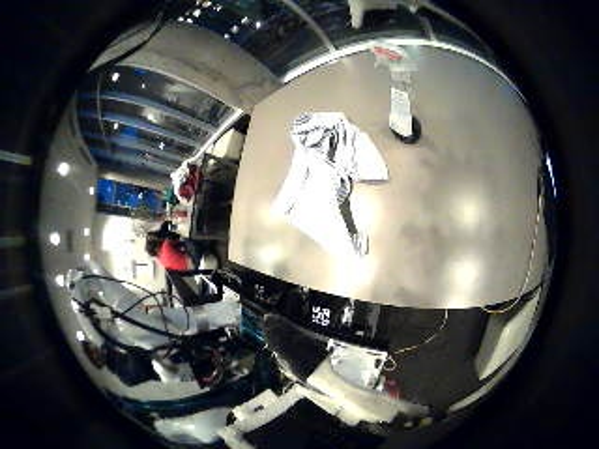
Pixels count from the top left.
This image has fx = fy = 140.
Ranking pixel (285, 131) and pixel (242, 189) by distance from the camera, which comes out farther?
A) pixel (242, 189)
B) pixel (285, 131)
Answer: A
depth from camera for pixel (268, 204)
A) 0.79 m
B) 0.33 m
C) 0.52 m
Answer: C
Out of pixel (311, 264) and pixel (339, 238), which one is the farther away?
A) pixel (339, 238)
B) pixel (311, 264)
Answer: B
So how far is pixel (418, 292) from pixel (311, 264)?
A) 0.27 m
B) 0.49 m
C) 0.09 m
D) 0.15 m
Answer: A
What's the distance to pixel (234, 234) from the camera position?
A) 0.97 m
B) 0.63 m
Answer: B
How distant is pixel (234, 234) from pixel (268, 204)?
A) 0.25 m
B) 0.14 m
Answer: A
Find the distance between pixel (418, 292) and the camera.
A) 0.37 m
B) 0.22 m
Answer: B
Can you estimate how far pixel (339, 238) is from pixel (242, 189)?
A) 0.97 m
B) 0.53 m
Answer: B
